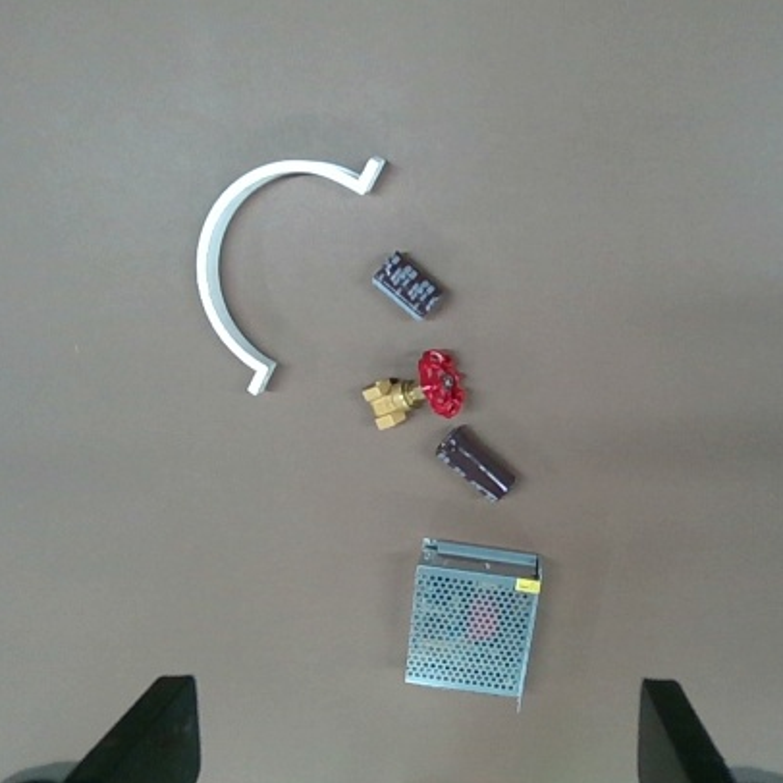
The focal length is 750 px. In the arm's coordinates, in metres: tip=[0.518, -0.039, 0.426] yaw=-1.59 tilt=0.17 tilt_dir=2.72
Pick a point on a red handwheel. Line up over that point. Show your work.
Red handwheel: at (440, 377)
Going straight down, the gripper lands at: (488, 382)
Error right in the image: about -0.034 m
Error up in the image: about 0.010 m
Image right, in the arm's axes = (cos(yaw), sin(yaw)) = (cos(-1.59), sin(-1.59)) = (-0.019, -1.000)
Image up, in the arm's axes = (-sin(yaw), cos(yaw)) = (1.000, -0.019)
Move = error right * image right + error up * image up = -0.034 * (-0.019, -1.000) + 0.010 * (1.000, -0.019) = (0.011, 0.034) m
Goal = tip + move = (0.518, -0.039) + (0.011, 0.034) = (0.529, -0.005) m
Distance to move = sqrt(0.011^2 + 0.034^2) = 0.036 m
Lined up to begin with (within 0.02 m)? 0.036 >= 0.02, so no
